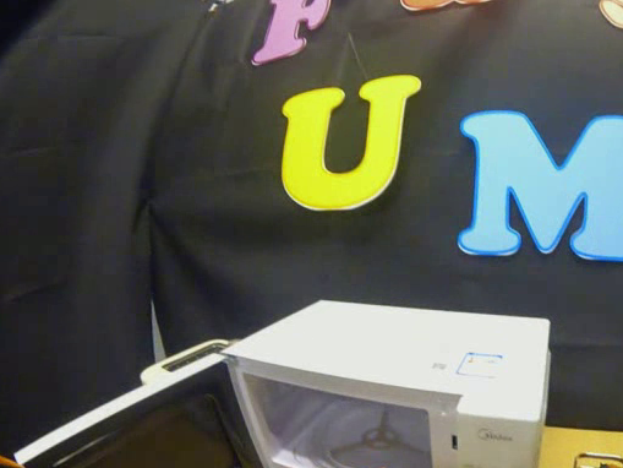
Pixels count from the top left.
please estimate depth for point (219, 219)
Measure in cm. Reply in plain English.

The camera depth at point (219, 219) is 93.0 cm.

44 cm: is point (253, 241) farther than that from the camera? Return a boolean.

True

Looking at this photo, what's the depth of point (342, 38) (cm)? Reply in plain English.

The camera is separated from point (342, 38) by 79.5 cm.

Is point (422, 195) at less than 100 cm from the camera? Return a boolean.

True

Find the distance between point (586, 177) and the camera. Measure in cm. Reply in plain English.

Point (586, 177) is at a depth of 53.3 cm.

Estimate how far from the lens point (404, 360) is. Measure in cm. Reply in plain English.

Point (404, 360) is at a depth of 43.3 cm.

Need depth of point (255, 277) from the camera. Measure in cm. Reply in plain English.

Point (255, 277) lies at roughly 86.7 cm from the camera.

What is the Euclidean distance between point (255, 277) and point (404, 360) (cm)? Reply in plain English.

The 3D distance between point (255, 277) and point (404, 360) comes to 49.8 cm.

